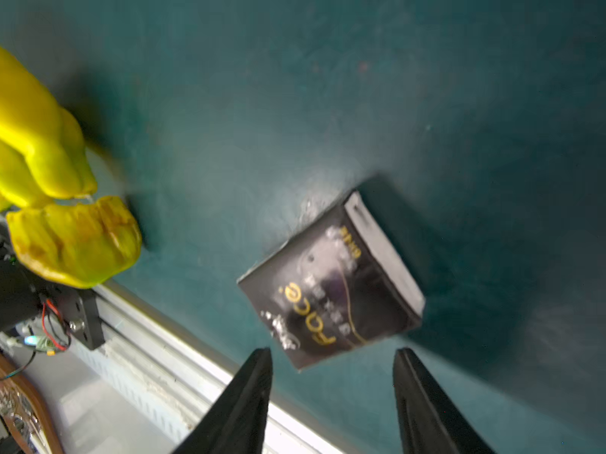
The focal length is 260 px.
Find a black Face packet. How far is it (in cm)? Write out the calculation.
Location: (335, 294)
Edges: (296, 234), (366, 343)
Size in pixels = sqrt((366 - 296)**2 + (343 - 234)**2) = 130 px
True size ~ 4.4 cm
Depth = focal length * true size / size in pixels = 260 * 4.4 / 130 = 8.8 cm
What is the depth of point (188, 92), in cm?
12.1
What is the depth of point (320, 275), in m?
0.090
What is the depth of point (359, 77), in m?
0.088
